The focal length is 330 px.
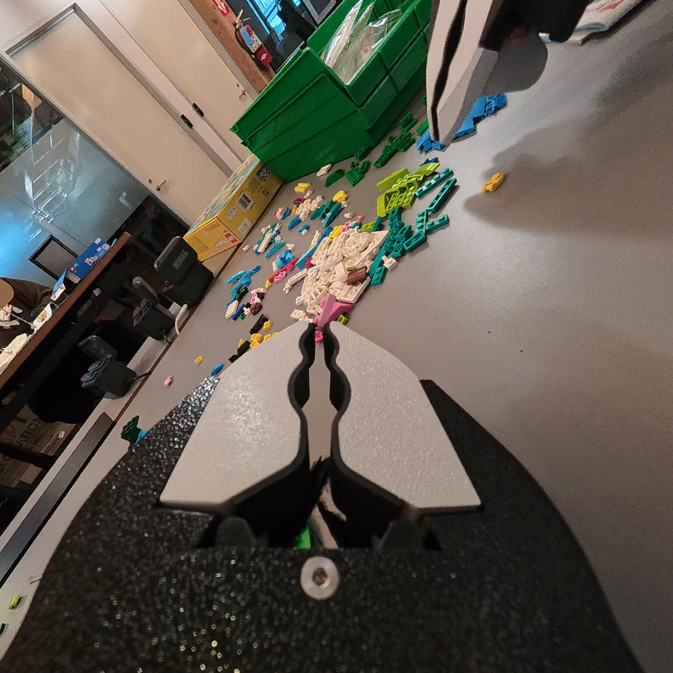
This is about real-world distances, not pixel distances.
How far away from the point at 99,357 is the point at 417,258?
1.755 feet

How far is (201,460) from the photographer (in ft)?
0.23

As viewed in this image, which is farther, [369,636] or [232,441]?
[232,441]

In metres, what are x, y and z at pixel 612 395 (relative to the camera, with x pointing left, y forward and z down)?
(-0.098, 0.124, 0.022)

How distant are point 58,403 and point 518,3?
214.2cm

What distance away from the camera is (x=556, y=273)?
169 mm

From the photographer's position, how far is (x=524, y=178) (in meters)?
0.23

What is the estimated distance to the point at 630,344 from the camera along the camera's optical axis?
0.431 ft

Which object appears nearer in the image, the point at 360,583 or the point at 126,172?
the point at 360,583

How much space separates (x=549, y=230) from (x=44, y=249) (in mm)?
2803

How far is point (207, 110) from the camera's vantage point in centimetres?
415.7

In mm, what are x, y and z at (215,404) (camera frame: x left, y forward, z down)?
(32, 84, 18)

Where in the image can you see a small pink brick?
(319,336)

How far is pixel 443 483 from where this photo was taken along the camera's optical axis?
0.221ft

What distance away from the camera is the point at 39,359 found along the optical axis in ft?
4.48

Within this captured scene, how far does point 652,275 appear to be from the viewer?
0.14 metres

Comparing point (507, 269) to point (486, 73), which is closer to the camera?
point (507, 269)

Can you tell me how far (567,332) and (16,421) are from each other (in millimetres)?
4202
